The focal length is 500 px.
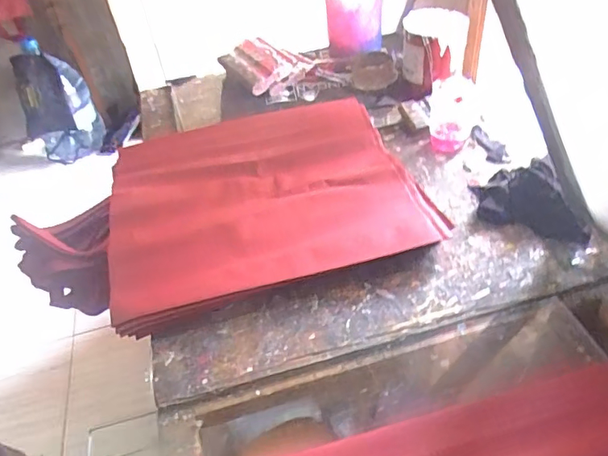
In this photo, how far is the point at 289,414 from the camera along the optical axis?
1.873 feet

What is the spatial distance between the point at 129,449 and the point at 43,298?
0.995 m

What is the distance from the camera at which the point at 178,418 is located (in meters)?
0.552

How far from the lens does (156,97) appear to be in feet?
3.419

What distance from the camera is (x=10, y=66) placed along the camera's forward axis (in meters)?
1.692

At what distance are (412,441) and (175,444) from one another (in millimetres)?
246

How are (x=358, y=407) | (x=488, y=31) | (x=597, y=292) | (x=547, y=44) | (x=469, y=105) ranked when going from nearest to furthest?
(x=547, y=44)
(x=358, y=407)
(x=597, y=292)
(x=469, y=105)
(x=488, y=31)

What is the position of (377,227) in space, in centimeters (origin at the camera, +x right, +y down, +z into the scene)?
(10.0, -0.1, 68.1)

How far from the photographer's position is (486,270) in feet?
2.134

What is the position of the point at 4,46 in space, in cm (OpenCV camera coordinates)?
(-96.2, -58.4, 162.5)

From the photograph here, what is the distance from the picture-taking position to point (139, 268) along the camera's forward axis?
0.652 m

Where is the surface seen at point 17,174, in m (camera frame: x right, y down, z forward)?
(-1.092, -0.204, 1.926)

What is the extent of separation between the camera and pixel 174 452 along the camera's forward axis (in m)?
0.524

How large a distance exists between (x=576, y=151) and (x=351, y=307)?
0.312 metres

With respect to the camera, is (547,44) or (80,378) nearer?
(547,44)

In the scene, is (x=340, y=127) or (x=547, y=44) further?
(x=340, y=127)

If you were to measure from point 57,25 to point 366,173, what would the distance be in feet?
4.750

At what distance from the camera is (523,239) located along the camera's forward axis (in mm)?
676

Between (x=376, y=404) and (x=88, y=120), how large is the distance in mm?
1690

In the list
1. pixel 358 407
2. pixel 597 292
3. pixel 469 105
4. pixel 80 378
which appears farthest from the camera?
pixel 80 378

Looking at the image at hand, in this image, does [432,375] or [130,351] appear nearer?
[432,375]

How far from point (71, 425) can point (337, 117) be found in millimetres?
963

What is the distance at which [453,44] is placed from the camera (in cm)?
86.8
